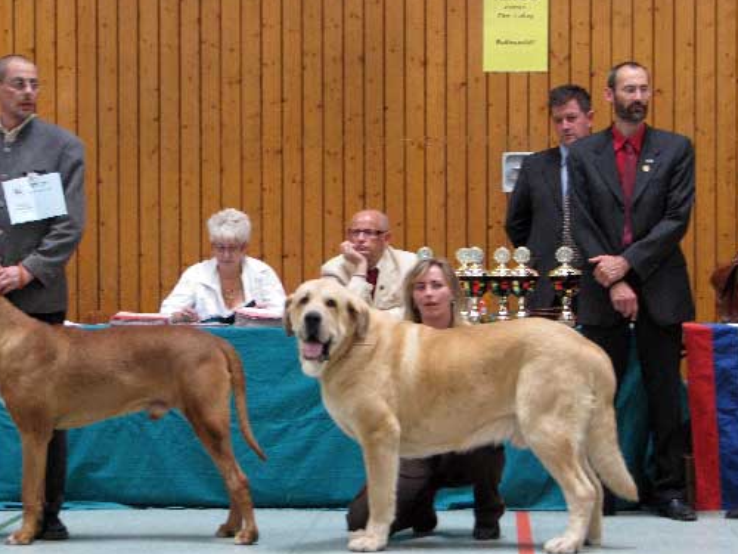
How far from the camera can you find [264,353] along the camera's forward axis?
20.8ft

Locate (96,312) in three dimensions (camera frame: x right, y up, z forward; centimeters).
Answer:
(-167, -22, 903)

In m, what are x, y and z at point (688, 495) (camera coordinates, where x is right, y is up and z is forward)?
(1.36, -0.93, 6.30)

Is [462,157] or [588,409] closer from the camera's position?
[588,409]

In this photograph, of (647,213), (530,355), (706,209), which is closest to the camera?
(530,355)

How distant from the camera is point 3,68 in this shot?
5.67 m

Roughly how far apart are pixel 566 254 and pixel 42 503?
2.43m

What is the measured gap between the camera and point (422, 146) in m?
9.07

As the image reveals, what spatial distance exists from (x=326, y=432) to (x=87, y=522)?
1080 millimetres

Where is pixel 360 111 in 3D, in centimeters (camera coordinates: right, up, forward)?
(-5, 102, 907)

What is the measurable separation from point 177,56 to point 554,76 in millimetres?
2315

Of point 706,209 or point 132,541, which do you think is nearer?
point 132,541

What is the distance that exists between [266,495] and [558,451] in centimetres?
173

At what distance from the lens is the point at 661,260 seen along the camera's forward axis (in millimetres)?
6129

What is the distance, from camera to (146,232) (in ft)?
29.9

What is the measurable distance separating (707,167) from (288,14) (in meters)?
2.72

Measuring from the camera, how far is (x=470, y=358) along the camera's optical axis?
5246 mm

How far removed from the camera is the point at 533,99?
29.5 ft

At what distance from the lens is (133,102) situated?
9123 millimetres

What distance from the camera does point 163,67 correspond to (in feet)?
29.9

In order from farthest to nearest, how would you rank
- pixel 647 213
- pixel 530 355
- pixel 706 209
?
pixel 706 209
pixel 647 213
pixel 530 355

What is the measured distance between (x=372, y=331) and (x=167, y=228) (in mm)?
4041

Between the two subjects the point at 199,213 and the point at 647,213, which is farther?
the point at 199,213
